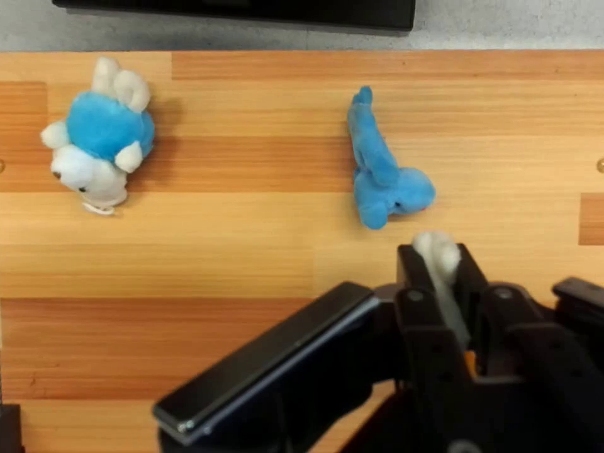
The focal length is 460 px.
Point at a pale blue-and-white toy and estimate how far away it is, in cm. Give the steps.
Position in the image: (103, 133)
Edges: (67, 186), (147, 83)
Span in pixels = √((147 - 67)² + (186 - 83)²) = 130 px
Actual span ≈ 6.6 cm
Distance = focal length · actual span / span in pixels = 460 · 6.6 / 130 = 23.4 cm
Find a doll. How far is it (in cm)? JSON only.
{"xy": [441, 257], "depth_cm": 15.6}
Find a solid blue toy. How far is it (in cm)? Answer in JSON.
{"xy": [379, 167], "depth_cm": 22.0}
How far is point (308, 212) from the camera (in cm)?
27.4
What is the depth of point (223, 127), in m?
0.269
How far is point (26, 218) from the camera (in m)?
0.276
